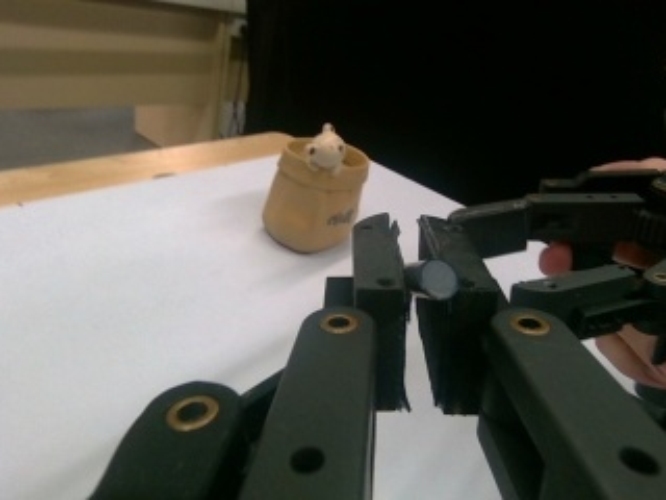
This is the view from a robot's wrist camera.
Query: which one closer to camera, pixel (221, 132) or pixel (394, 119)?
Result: pixel (394, 119)
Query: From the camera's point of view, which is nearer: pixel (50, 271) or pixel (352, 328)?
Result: pixel (352, 328)
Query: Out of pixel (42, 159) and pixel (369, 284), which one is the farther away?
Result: pixel (42, 159)
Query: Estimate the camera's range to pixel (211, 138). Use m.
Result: 1.941 m
